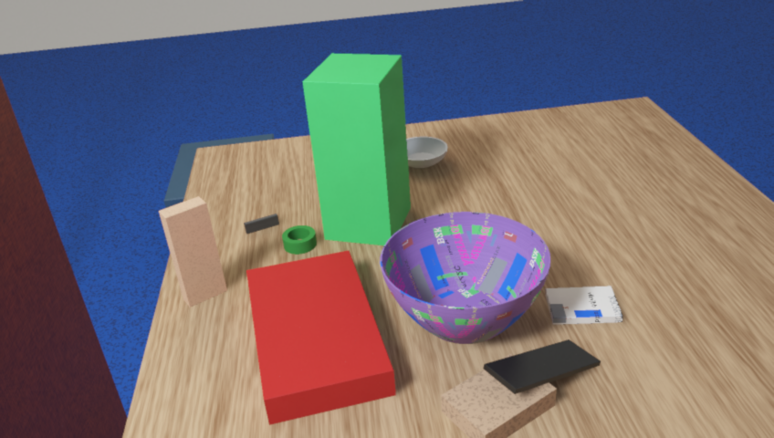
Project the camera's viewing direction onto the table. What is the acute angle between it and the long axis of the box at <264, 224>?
67°
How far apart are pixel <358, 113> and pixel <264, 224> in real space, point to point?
10.2 inches
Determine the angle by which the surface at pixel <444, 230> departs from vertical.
18°
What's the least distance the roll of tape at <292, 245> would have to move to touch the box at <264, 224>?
1.8 inches
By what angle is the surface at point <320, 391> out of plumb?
1°
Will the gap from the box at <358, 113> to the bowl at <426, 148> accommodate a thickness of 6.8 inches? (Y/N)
N
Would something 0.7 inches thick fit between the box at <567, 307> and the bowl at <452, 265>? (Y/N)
Y
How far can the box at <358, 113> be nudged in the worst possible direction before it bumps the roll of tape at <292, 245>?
0.5 inches
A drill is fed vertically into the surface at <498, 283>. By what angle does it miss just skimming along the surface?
37°
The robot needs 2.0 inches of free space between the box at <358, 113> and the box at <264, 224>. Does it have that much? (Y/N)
Y
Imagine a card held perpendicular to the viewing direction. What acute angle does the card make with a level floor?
59°
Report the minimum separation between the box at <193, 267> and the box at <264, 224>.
4.8 inches
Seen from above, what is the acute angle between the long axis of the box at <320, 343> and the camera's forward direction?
12°
